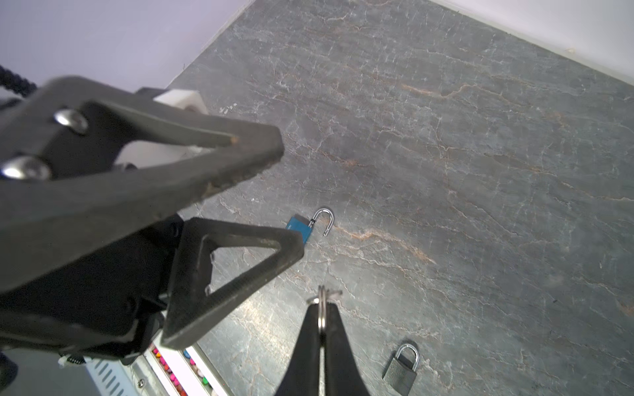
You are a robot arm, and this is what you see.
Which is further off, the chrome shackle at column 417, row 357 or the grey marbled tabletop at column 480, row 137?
The grey marbled tabletop
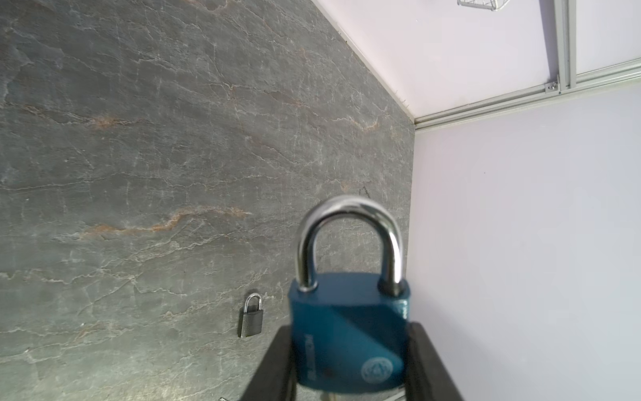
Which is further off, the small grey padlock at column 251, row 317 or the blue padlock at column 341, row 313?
The small grey padlock
